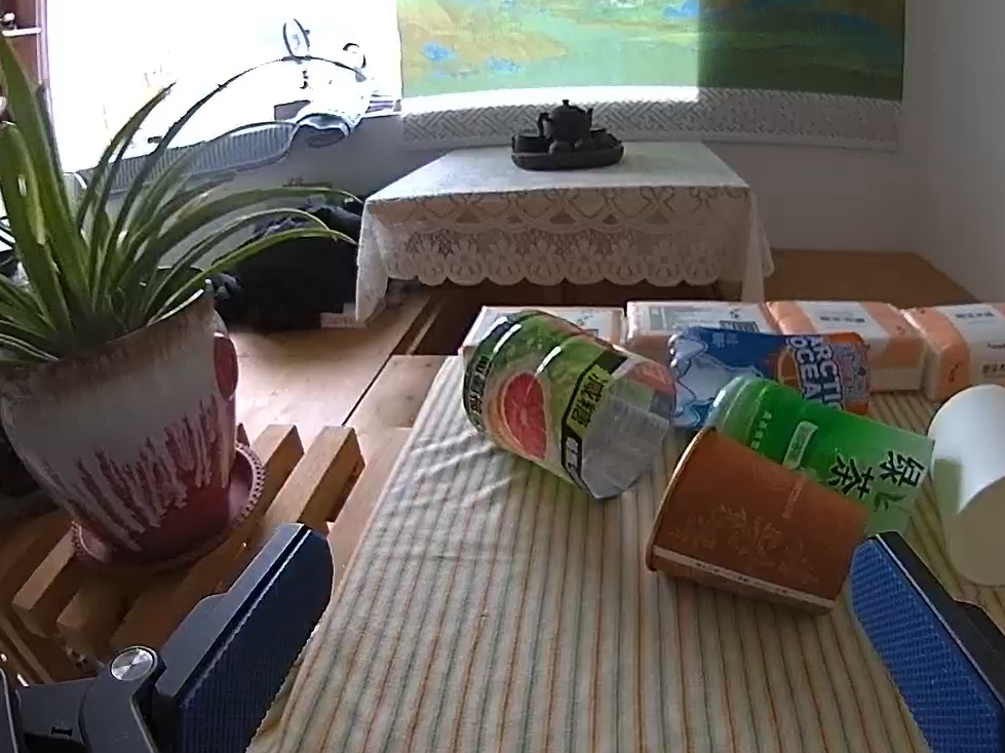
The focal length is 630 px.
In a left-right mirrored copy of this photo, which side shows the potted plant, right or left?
right
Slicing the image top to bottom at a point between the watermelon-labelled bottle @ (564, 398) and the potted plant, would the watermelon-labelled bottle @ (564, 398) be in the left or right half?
right
